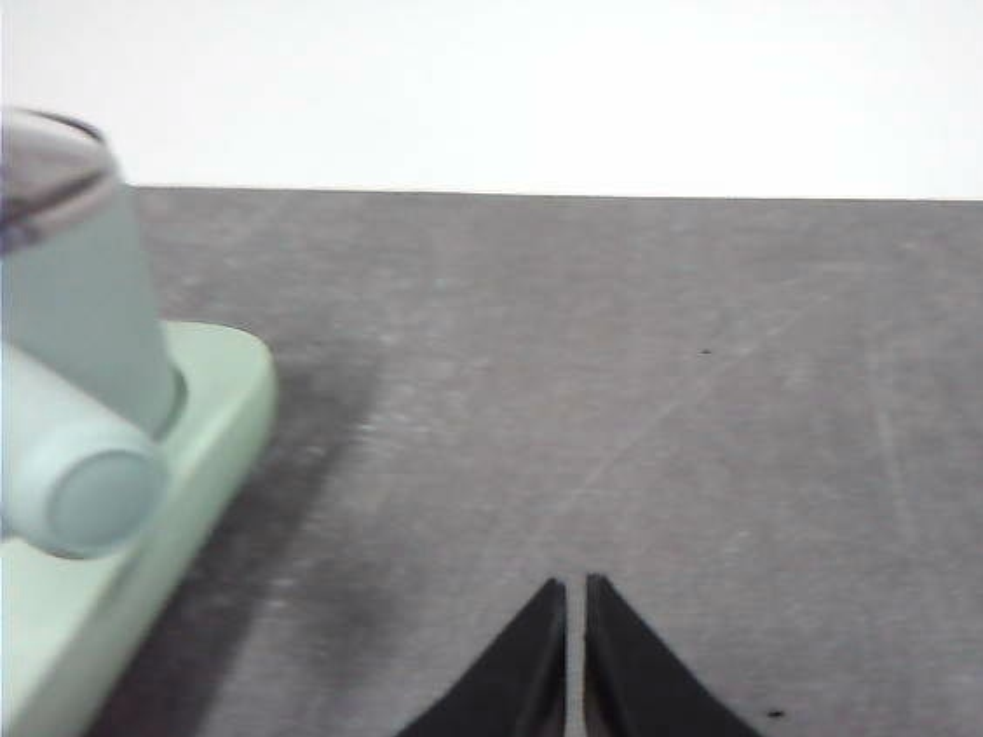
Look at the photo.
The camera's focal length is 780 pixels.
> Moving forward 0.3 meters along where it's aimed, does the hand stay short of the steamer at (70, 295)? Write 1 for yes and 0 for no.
0
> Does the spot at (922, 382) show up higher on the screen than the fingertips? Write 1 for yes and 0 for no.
1
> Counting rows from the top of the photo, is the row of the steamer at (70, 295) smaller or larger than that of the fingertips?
smaller
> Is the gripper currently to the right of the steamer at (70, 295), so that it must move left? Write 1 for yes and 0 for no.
1
